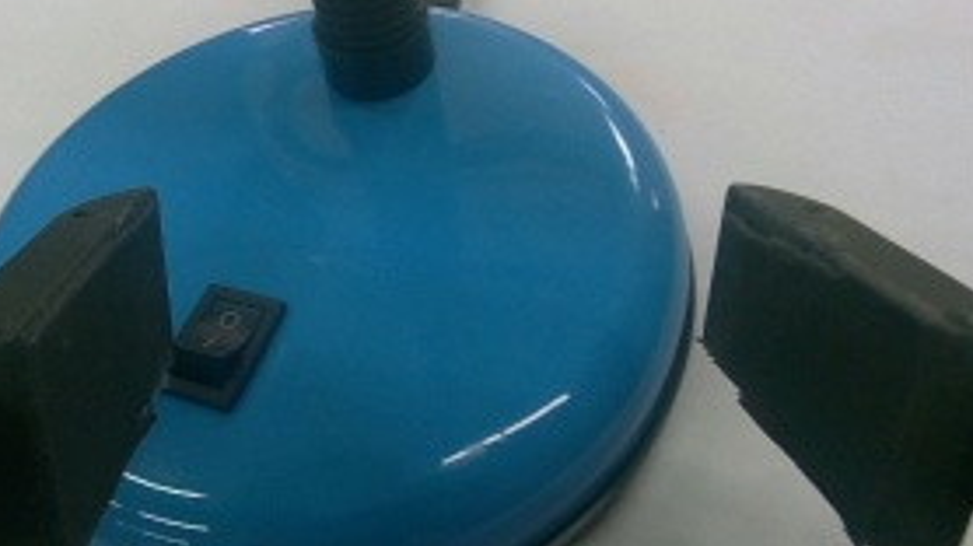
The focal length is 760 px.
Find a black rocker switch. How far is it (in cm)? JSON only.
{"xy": [229, 330], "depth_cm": 12.6}
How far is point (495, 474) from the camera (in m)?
0.111
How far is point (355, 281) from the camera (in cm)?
13.2
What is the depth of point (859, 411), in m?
0.075
